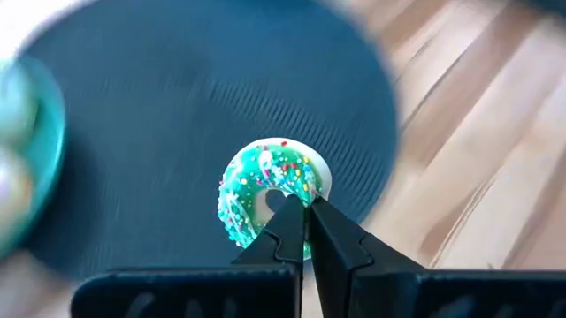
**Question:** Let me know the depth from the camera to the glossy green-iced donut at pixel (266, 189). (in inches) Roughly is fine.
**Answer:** 5 in

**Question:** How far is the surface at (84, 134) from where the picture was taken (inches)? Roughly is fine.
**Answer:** 10 in

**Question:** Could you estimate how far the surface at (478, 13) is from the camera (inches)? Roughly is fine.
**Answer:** 14 in

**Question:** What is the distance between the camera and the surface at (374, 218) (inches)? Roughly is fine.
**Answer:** 9 in

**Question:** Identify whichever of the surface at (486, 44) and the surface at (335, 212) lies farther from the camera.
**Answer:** The surface at (486, 44)

